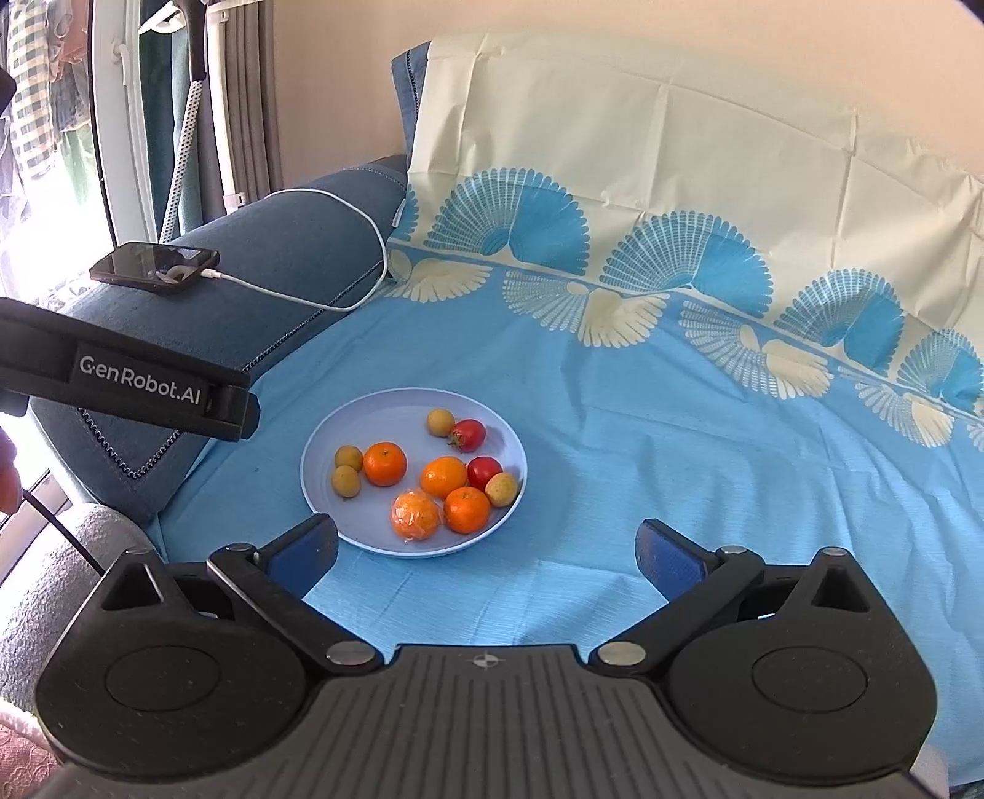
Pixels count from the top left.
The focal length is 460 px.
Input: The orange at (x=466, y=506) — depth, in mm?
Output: About 355 millimetres.
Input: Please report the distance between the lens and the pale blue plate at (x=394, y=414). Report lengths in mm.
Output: About 459 millimetres.
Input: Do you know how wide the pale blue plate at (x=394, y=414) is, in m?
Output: About 0.197 metres.
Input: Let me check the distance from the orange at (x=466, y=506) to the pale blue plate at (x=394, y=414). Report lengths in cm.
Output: About 14.7 centimetres.
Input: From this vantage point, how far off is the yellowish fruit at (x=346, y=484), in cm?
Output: About 37.6 centimetres.
